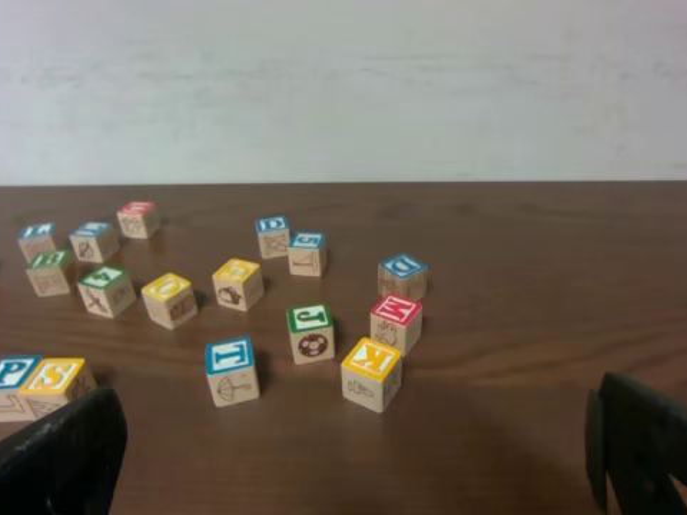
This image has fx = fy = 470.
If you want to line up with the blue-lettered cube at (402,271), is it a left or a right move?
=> right
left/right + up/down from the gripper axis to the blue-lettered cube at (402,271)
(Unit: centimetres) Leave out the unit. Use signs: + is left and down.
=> -4.3, 10.0
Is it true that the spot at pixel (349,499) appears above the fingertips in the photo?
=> no
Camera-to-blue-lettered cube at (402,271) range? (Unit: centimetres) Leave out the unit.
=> 38.3
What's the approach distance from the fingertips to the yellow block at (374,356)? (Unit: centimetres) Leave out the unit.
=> 17.4
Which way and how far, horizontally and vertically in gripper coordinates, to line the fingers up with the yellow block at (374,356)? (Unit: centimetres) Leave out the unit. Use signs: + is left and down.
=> -1.5, 11.3
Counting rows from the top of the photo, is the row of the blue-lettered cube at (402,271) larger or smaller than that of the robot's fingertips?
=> smaller
